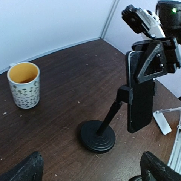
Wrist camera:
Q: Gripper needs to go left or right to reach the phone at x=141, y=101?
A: right
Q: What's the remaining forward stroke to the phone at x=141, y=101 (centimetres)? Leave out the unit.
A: 12.8
